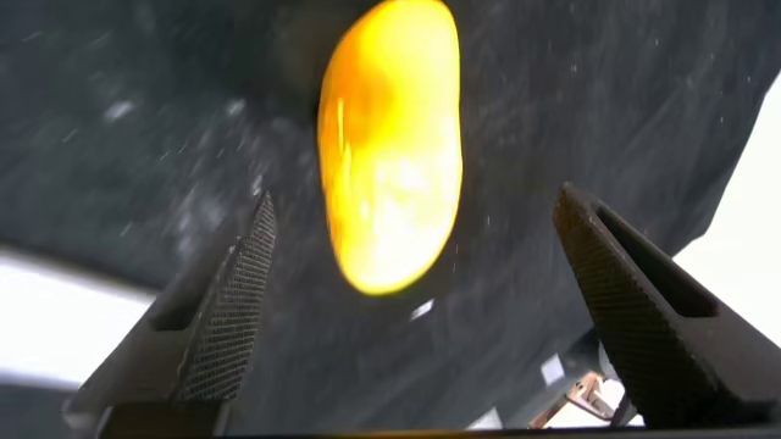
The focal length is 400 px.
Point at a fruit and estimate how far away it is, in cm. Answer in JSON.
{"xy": [391, 146], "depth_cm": 14.3}
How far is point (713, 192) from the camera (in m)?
0.497
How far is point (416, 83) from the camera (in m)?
0.138
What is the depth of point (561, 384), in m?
0.501
